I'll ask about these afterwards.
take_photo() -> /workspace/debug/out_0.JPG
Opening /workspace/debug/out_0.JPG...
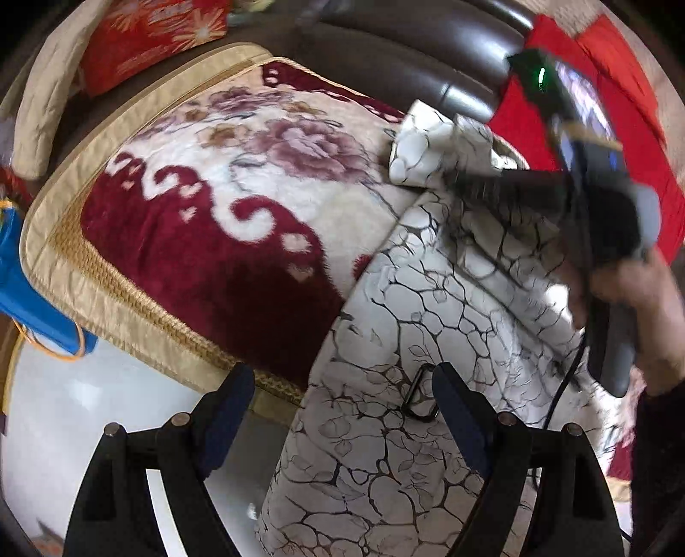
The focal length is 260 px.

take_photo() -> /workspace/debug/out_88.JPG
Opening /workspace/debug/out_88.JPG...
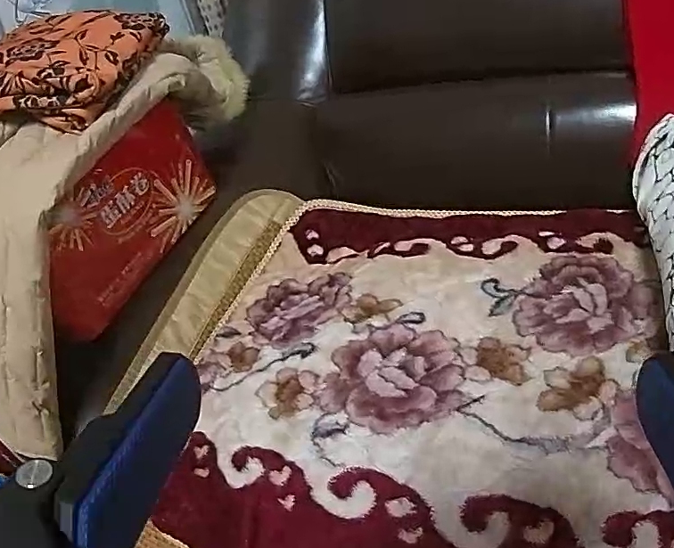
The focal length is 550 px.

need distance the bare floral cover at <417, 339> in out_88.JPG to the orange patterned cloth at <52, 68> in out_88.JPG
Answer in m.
They're about 0.473 meters apart.
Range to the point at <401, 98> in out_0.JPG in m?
0.396 meters.
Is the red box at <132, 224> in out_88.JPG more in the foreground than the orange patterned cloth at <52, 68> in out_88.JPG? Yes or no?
no
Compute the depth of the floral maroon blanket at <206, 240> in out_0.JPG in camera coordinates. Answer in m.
Looks like 0.169 meters.
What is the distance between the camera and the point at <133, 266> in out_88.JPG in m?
Estimated at 0.625 meters.
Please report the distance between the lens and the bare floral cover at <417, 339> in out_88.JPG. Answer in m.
It's roughly 0.514 meters from the lens.
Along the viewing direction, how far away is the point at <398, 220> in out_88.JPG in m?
I'd say 0.684 meters.
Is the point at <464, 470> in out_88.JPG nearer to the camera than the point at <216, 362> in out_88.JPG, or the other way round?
the point at <464, 470> in out_88.JPG
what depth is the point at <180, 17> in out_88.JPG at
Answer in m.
The depth is 1.032 meters.
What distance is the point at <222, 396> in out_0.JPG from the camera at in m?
About 0.079 meters from the camera.
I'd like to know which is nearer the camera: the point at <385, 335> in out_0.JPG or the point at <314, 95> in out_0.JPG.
Looks like the point at <385, 335> in out_0.JPG.
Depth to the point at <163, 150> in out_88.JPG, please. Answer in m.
About 0.640 meters.
